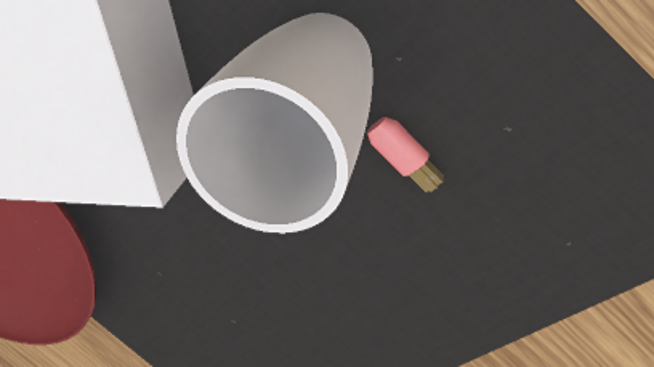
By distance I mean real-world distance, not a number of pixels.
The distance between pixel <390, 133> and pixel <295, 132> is 4.9 cm.
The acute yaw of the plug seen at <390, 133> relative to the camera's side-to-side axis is 44 deg.
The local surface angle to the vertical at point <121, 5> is 0 deg.
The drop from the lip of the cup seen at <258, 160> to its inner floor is 9.4 cm.
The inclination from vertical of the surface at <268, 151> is 4 deg.
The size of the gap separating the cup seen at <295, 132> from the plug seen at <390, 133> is 1.6 cm.
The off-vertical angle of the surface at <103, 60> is 89 deg.
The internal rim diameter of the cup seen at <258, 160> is 6.1 cm.
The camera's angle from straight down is 37 deg.
